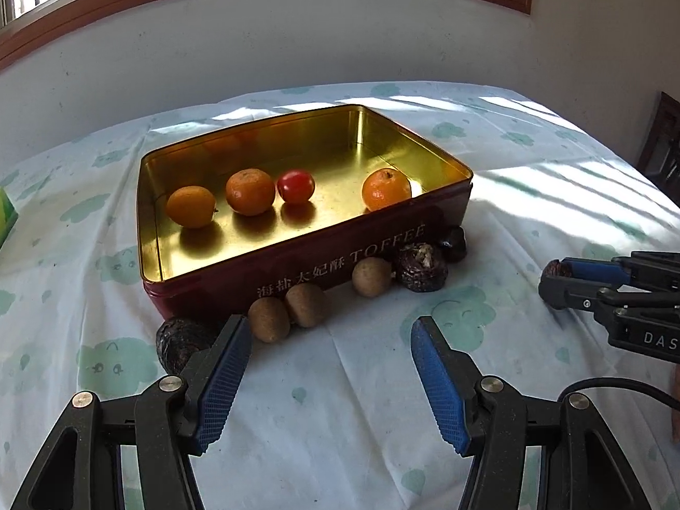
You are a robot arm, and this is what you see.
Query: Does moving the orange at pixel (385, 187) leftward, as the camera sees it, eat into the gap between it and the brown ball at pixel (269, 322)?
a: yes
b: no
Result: a
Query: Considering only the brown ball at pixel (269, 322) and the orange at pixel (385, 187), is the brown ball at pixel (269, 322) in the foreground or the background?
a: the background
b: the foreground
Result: b
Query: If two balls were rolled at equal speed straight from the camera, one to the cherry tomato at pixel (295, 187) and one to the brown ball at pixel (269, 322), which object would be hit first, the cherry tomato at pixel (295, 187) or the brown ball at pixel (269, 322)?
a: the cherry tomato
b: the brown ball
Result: b
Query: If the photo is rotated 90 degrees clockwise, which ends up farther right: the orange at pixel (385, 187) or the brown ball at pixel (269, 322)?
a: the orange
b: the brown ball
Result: a
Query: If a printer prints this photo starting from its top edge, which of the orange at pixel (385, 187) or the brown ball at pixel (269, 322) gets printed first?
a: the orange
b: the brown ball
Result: a
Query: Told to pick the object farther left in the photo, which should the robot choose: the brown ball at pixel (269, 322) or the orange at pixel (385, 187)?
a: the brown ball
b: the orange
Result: a
